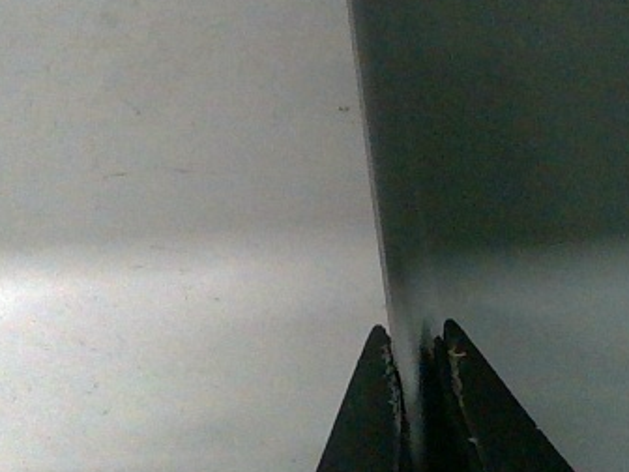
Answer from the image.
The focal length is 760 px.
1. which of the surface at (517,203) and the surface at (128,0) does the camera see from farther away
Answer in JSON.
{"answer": "surface at (128,0)"}
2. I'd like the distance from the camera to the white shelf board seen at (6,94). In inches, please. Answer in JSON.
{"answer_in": 8.3}
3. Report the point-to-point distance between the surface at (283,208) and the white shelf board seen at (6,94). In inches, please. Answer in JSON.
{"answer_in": 3.4}
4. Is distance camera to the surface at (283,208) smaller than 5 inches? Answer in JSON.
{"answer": false}
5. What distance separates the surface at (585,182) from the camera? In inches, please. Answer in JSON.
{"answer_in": 4.5}
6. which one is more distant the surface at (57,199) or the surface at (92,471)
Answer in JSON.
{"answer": "surface at (57,199)"}
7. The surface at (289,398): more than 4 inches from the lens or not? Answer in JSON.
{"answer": true}
